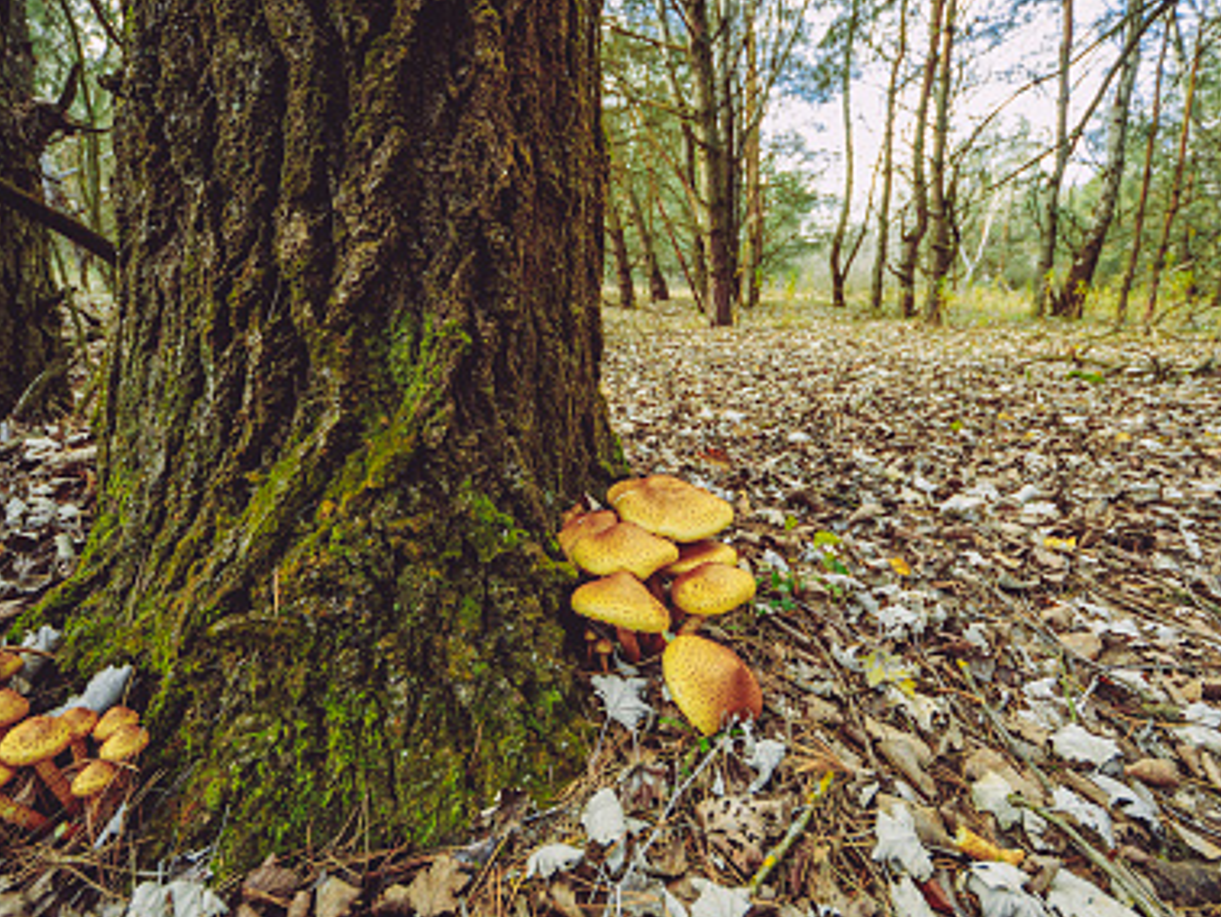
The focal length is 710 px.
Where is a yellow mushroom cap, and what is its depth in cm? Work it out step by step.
Location: (621, 550)
Opposite edges: (570, 553), (676, 553)
Size in pixels = 676 - 570 = 106 px
Physical size ≈ 7.5 cm
Depth = focal length · physical size / size in pixels = 710 · 7.5 / 106 = 50.2 cm
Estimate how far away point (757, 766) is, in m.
0.472
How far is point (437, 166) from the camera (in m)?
0.469
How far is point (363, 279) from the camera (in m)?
0.468
